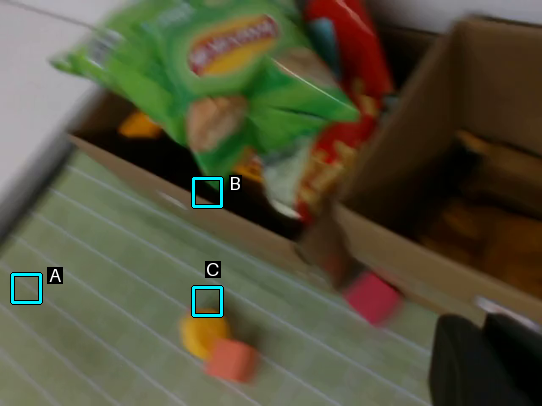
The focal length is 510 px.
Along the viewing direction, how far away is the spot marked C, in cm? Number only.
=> 57
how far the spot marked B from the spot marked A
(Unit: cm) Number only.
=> 28
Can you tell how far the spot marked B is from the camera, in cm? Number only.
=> 62
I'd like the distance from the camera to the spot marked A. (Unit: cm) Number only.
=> 67
